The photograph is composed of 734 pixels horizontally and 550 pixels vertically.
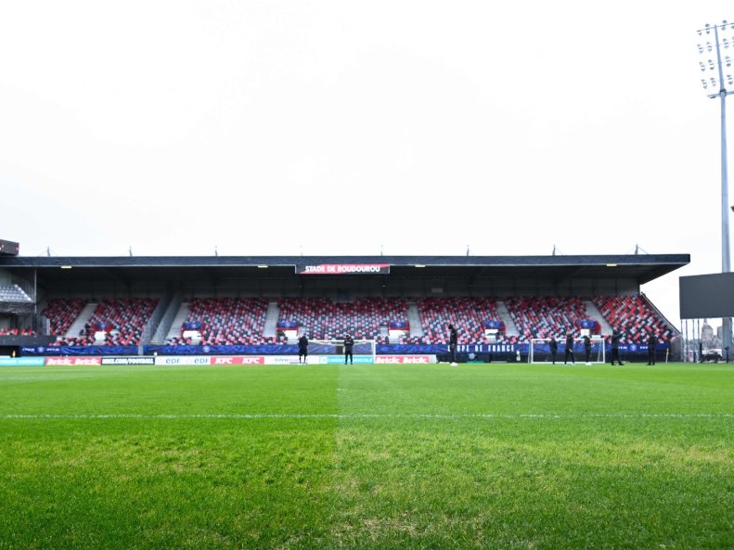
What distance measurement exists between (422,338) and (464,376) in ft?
96.7

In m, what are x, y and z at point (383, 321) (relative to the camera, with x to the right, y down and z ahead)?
(1.30, 3.67, 52.06)

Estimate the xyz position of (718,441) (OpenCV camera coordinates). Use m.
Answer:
(3.12, 1.48, 5.96)

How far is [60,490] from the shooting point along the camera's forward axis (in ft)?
13.4

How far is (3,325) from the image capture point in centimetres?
4865

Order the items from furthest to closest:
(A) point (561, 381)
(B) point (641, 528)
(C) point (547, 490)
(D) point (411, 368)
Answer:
1. (D) point (411, 368)
2. (A) point (561, 381)
3. (C) point (547, 490)
4. (B) point (641, 528)

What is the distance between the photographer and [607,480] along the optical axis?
4393 mm

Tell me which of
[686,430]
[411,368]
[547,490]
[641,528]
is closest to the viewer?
[641,528]

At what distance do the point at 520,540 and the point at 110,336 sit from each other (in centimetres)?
5093

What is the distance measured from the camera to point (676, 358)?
156ft

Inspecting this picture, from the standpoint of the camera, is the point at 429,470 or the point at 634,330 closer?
the point at 429,470

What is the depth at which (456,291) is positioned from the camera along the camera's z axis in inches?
2204

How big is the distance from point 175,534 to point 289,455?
1963 mm

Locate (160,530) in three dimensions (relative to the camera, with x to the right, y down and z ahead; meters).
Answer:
(-1.06, 1.31, 3.32)

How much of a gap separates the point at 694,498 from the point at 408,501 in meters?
1.69

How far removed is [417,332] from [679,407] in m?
41.8

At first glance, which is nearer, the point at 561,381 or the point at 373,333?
the point at 561,381

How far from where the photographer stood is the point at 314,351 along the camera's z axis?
43.6m

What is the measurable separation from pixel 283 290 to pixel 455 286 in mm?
14552

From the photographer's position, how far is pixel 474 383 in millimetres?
15508

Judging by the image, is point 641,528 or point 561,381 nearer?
point 641,528

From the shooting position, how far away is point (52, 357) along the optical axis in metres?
41.1

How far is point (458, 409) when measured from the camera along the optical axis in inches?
350
